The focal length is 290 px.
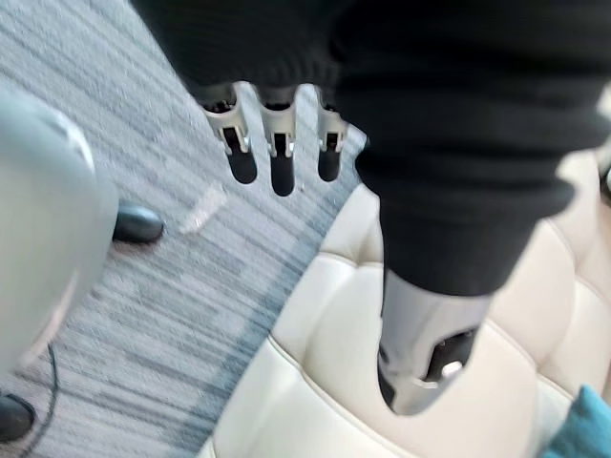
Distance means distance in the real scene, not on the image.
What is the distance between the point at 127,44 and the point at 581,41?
27.41 inches

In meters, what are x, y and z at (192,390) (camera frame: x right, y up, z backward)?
(-0.236, -0.298, -0.562)

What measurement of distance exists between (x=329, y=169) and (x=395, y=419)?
0.960 feet

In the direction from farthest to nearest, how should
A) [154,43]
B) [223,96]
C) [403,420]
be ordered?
[154,43] > [403,420] > [223,96]

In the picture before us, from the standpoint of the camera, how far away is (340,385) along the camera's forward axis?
0.375 meters

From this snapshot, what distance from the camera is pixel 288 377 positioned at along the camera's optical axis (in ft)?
1.503

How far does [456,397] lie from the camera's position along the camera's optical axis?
0.325 m

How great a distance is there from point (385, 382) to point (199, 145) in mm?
604

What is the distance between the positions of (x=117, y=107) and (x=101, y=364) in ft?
1.476

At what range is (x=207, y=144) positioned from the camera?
59.0cm

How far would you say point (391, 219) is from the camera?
60 mm

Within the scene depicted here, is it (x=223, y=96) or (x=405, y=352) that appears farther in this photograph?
(x=223, y=96)

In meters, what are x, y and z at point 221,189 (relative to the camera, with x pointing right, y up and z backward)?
(-0.193, 0.100, -0.601)

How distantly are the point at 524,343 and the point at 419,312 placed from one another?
1.407 feet

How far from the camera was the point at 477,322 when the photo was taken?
0.204 feet

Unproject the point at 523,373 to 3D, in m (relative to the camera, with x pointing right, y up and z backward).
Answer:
(0.273, -0.178, -0.376)

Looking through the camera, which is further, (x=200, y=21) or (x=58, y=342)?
(x=58, y=342)

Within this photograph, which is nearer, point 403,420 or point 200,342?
point 403,420

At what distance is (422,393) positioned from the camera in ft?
0.241

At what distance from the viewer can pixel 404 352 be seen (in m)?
0.068

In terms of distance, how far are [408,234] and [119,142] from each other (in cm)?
60.6

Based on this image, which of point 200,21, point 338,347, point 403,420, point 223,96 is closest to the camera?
point 200,21

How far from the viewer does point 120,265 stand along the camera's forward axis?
1.689 ft
